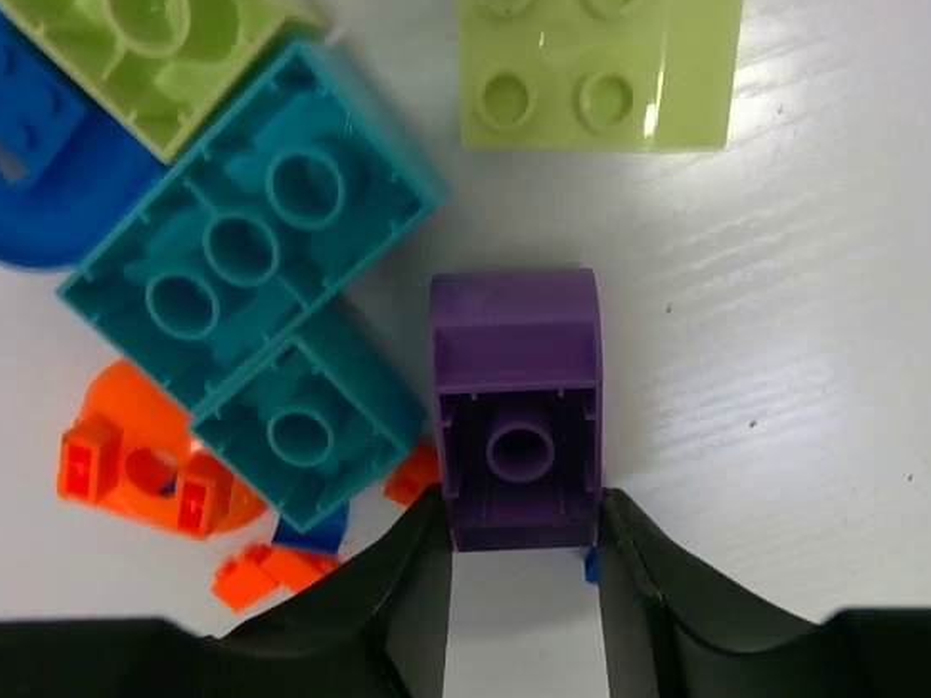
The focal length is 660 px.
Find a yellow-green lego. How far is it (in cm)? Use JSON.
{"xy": [565, 71], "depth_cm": 10.2}
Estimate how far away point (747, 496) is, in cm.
15.6
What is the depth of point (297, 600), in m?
0.08
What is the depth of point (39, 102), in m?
0.10
